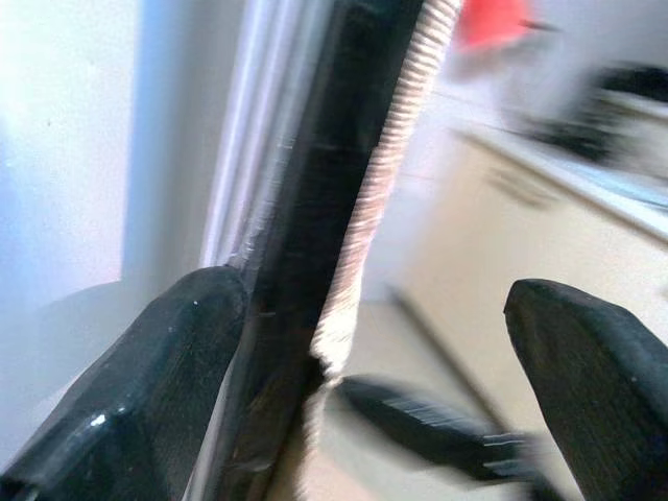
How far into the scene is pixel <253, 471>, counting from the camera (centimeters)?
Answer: 11.9 cm
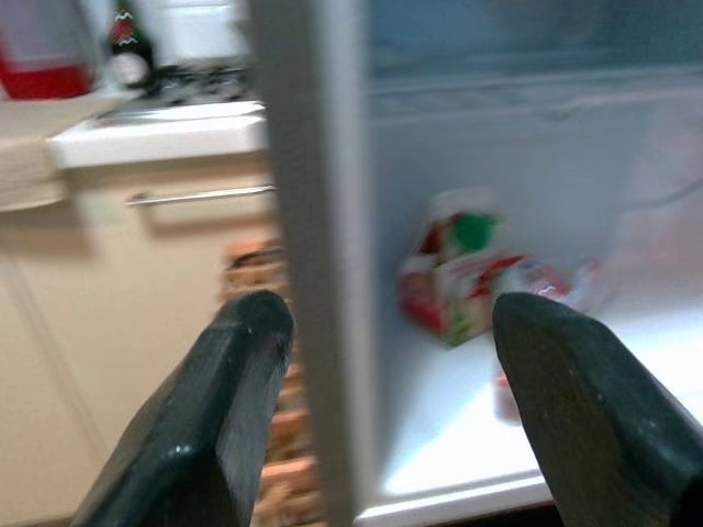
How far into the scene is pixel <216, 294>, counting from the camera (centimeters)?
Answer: 60.9 cm
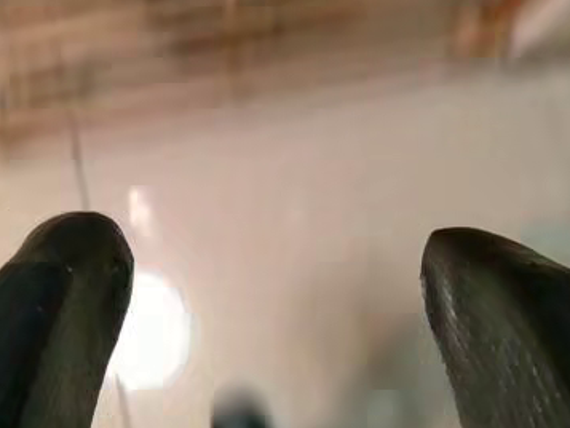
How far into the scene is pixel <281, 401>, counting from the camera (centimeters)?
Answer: 71.8 cm
